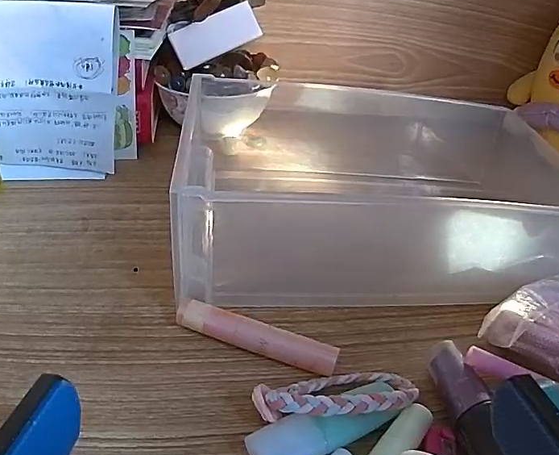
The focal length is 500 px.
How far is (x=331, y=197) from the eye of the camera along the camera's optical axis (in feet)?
0.734

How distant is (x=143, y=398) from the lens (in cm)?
21.0

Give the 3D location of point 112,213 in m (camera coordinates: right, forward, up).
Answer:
(-0.114, 0.325, 0.010)

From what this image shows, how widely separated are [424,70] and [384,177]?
0.179 m

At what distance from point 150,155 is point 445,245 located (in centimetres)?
25.4

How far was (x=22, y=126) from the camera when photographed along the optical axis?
0.328 m

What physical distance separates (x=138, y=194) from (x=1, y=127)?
4.78 inches

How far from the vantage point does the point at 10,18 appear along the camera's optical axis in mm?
269

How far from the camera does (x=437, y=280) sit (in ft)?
0.874

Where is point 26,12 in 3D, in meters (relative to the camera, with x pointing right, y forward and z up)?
(-0.163, 0.268, 0.139)

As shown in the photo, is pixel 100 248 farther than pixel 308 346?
Yes

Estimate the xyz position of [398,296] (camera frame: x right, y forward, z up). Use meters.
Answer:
(0.067, 0.271, -0.039)

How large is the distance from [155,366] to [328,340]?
89mm

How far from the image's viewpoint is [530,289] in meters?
0.255

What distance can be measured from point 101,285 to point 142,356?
0.191 feet

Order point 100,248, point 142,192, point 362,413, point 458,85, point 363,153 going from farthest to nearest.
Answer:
point 458,85 > point 363,153 > point 142,192 > point 100,248 > point 362,413

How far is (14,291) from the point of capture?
10.00 inches

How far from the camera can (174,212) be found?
215mm

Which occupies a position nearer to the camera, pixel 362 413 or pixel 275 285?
pixel 362 413

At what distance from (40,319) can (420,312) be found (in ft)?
0.696

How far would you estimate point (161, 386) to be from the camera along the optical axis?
0.710 ft

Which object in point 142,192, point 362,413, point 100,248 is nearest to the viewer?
point 362,413

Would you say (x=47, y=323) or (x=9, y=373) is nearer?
(x=9, y=373)
